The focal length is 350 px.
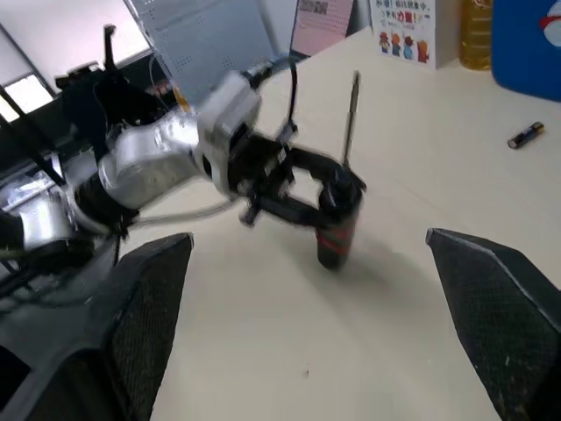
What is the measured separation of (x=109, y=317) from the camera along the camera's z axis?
0.200 feet

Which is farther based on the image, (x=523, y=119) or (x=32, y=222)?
(x=523, y=119)

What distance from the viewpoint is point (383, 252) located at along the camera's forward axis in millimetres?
400

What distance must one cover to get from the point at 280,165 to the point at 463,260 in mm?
239

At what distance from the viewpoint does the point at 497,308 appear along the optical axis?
0.071 metres

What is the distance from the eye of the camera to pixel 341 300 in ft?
1.225

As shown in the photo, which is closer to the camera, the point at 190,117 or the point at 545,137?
the point at 190,117

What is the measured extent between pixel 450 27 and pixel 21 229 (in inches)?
28.12

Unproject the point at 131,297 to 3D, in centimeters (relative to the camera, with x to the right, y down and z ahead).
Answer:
(-2.8, 1.7, 6.5)

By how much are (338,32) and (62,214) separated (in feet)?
3.071

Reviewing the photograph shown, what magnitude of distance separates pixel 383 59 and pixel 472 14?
0.667 ft

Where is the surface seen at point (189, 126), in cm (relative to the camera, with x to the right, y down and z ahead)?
(-8.3, -7.7, 32.1)

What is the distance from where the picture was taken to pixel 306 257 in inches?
16.88

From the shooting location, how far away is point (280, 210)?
0.282 metres

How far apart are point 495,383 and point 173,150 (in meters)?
0.305

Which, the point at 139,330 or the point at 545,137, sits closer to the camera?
the point at 139,330

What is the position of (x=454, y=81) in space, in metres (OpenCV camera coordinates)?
(0.310, -0.227, 0.607)

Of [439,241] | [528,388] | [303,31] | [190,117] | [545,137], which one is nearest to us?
[528,388]

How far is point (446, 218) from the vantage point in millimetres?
407

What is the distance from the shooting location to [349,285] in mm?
384

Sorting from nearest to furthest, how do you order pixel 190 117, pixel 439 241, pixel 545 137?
pixel 439 241 → pixel 190 117 → pixel 545 137

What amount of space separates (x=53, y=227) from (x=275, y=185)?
247 mm

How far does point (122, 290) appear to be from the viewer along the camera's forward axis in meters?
0.067
